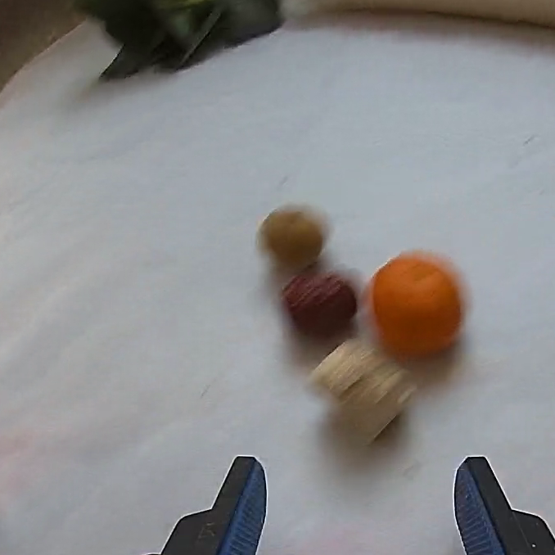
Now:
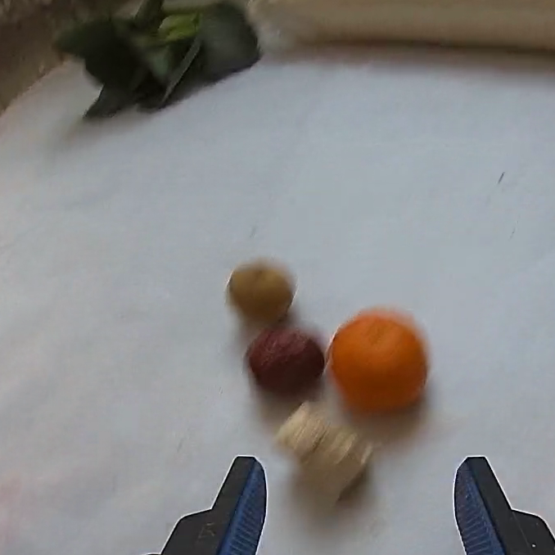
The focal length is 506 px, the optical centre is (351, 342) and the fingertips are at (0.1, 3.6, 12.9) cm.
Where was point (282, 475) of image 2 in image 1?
[317, 415]
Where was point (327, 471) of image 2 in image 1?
[364, 411]
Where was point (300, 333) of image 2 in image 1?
[335, 277]
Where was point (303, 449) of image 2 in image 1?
[340, 389]
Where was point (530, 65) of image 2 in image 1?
[553, 40]
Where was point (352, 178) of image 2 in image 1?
[382, 134]
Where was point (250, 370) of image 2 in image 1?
[285, 311]
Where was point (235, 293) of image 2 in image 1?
[268, 236]
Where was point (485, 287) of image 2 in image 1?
[516, 241]
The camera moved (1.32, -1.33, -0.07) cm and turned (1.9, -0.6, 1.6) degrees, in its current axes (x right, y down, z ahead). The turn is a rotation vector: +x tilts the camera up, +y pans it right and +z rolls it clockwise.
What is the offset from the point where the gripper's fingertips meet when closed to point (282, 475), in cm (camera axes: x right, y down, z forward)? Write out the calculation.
In image 1: (317, 415)
Lens distortion: small
Without the rotation = (317, 415) rotated by (-1.9, 0.6, -1.6) degrees = (324, 433)
Parallax in x = 324 - 282 = 42 px
Pixels from centre = 324 - 351 = -27 px
Depth = (focal length * move right - pixels from centre * move ahead) / parallax = (506 * 1.32 - (-27) * (-0.07)) / 42 = (667.92 - 1.89) / 42 = 666.03 / 42 = 15.9 cm
Right of the camera = (x - centre x) * depth / focal length = (282 - 351) * 15.9 / 506 = -2.2 cm
Down from the camera = (y - centre y) * depth / focal length = (475 - 342) * 15.9 / 506 = 4.2 cm
Offset = (right, down, depth) - fingertips = (-2.2, 4.2, 15.9) - (0.1, 3.6, 12.9) = (-2.3, 0.6, 3.0) cm
Between the fingers? no
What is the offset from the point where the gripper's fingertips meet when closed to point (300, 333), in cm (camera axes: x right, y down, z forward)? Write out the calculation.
In image 1: (335, 277)
Lens distortion: small
Without the rotation = (335, 277) rotated by (-1.9, 0.6, -1.6) degrees = (339, 294)
Parallax in x = 339 - 300 = 39 px
Pixels from centre = 339 - 351 = -12 px
Depth = (focal length * move right - pixels from centre * move ahead) / parallax = (506 * 1.32 - (-12) * (-0.07)) / 39 = (667.92 - 0.84) / 39 = 667.08 / 39 = 17.1 cm
Right of the camera = (x - centre x) * depth / focal length = (300 - 351) * 17.1 / 506 = -1.7 cm
Down from the camera = (y - centre y) * depth / focal length = (333 - 342) * 17.1 / 506 = -0.3 cm
Offset = (right, down, depth) - fingertips = (-1.7, -0.3, 17.1) - (0.1, 3.6, 12.9) = (-1.8, -3.9, 4.2) cm
Between the fingers? no
